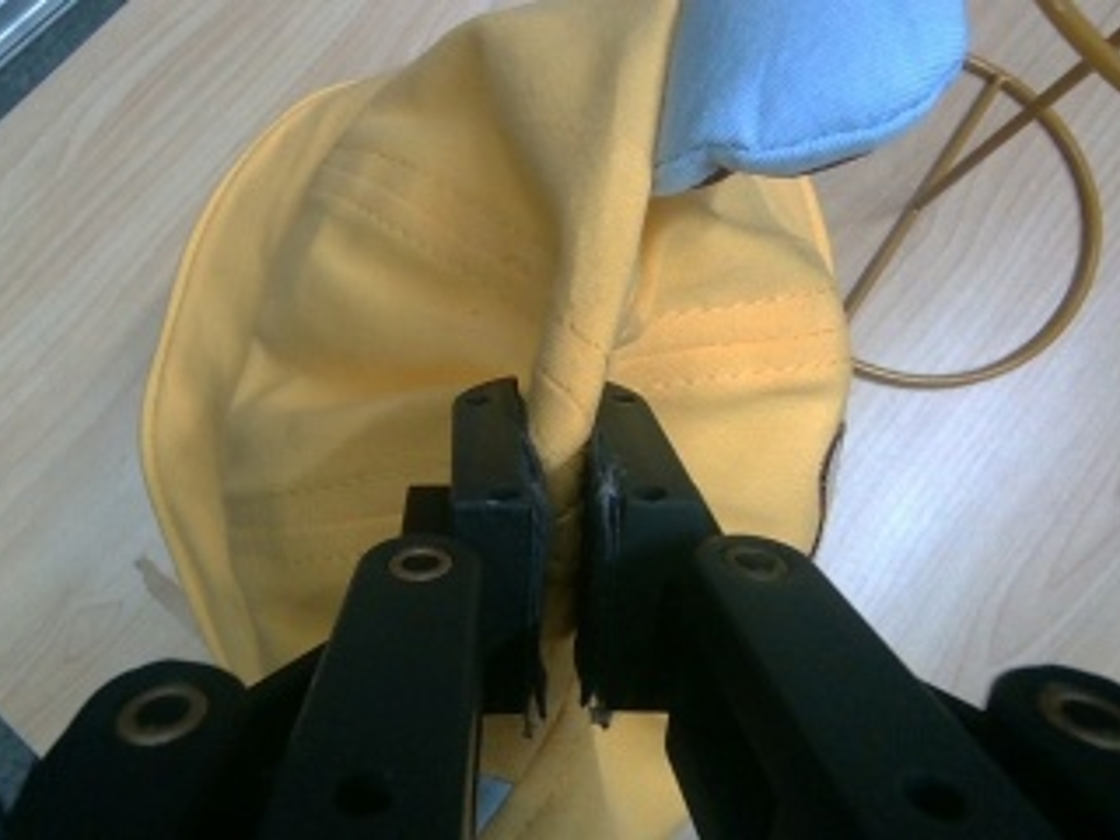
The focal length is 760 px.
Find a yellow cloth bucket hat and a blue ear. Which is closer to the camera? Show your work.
Yellow cloth bucket hat: at (439, 246), depth ≈ 14.9 cm
Blue ear: at (803, 78), depth ≈ 9.2 cm
Comparison: 9.2 < 14.9
Answer: blue ear
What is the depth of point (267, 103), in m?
0.347
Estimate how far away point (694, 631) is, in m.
0.072
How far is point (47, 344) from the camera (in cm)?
33.0
